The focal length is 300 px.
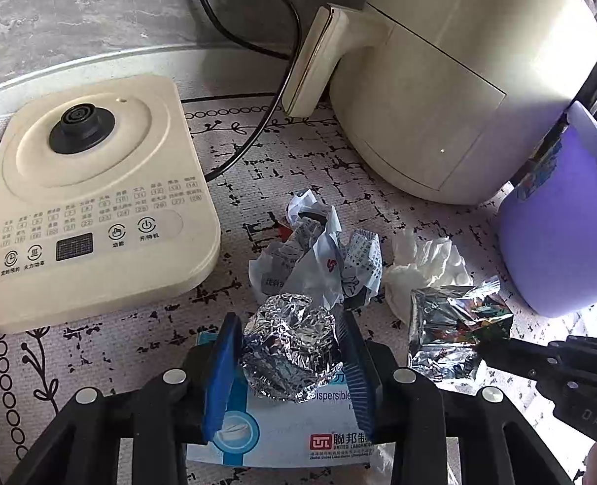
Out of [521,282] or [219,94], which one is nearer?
[521,282]

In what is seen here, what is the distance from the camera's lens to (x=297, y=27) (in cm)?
20.0

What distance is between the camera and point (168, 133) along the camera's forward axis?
0.198m

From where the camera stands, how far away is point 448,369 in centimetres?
15.5

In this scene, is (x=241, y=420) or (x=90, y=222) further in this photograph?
(x=90, y=222)

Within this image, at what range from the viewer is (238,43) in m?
0.260

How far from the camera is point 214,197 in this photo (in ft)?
0.697

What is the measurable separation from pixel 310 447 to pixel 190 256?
113mm

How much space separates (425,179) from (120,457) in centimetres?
29.3

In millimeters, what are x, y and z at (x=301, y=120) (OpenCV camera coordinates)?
(4, -128, 300)

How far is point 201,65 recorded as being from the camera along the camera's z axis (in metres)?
0.264

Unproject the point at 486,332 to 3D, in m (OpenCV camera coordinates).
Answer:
(0.114, 0.054, 0.152)

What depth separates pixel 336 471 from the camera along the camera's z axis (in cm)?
13.2

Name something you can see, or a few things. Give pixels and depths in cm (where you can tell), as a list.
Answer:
- foil ball [288,347]: 10.7 cm
- pill box [283,431]: 12.0 cm
- purple bin [579,243]
- desk [70,363]: 12.2 cm

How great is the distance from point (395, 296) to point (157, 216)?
16.0cm

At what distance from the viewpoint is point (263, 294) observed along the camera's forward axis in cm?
15.1

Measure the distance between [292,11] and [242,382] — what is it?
10.07 inches
